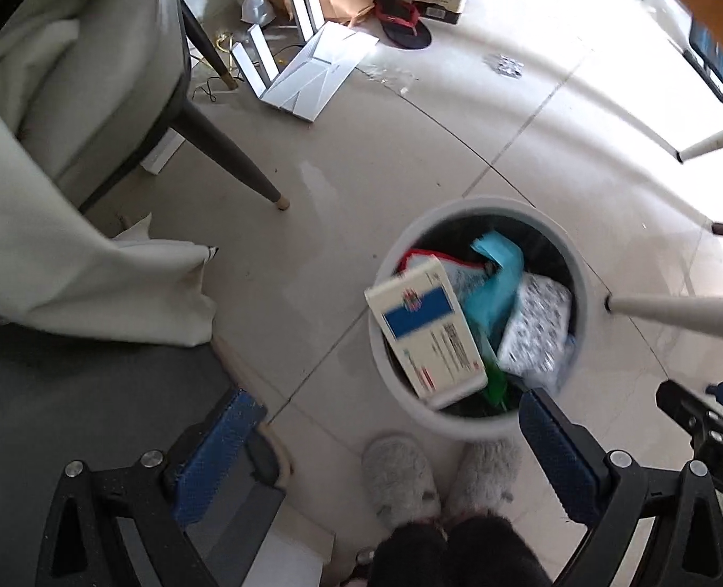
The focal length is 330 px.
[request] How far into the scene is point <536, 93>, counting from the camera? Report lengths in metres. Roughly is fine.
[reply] The depth is 0.55 meters.
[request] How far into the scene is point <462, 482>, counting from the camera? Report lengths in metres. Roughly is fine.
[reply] The depth is 0.52 meters.
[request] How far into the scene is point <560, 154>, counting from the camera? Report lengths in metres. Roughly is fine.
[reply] The depth is 0.55 meters.
